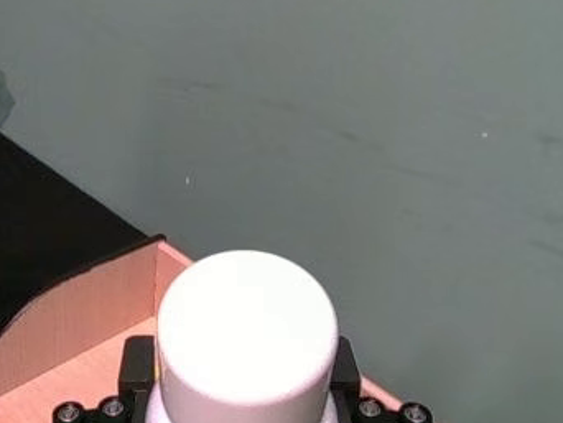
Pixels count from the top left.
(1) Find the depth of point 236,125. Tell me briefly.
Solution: The depth is 0.51 m.
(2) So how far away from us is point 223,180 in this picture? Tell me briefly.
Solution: 0.54 m.
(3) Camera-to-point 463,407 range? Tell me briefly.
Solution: That's 0.46 m.
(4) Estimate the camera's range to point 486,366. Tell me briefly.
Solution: I'd say 0.43 m.
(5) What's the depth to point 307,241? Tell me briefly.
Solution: Point 307,241 sits about 0.50 m away.
